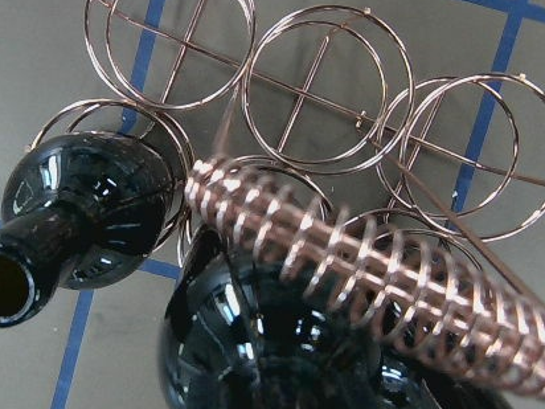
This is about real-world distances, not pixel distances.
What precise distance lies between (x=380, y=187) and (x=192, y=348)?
266 millimetres

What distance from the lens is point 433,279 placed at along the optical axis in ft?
0.41

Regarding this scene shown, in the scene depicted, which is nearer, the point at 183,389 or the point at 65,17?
the point at 183,389

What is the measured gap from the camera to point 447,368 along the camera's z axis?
135mm

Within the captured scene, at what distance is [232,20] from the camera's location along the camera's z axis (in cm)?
40.6

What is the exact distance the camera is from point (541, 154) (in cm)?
43.1

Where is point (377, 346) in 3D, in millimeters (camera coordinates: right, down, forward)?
(33, 45, 197)

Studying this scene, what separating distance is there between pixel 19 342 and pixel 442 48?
14.34 inches

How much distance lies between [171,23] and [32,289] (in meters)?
0.27

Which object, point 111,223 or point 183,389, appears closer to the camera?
point 183,389

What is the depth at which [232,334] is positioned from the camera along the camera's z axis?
18.0 centimetres

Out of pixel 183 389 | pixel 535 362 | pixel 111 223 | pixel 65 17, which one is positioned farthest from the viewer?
pixel 65 17

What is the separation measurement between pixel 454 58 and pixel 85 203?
0.29m

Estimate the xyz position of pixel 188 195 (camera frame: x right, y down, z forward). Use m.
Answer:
(-0.017, -0.002, 0.120)

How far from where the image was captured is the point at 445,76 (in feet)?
1.26

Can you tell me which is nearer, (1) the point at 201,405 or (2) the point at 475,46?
(1) the point at 201,405

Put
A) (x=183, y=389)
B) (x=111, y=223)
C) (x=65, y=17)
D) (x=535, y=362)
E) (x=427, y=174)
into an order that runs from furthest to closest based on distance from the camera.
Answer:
(x=427, y=174)
(x=65, y=17)
(x=111, y=223)
(x=183, y=389)
(x=535, y=362)

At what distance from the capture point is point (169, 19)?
1.326 feet

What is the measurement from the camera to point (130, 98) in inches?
16.11

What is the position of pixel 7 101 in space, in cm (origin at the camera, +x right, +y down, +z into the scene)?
(-18.3, -7.1, 40.9)

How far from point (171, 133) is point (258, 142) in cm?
5.7

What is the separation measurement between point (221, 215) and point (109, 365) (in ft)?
1.20

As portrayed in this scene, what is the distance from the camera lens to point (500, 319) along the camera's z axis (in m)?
0.13
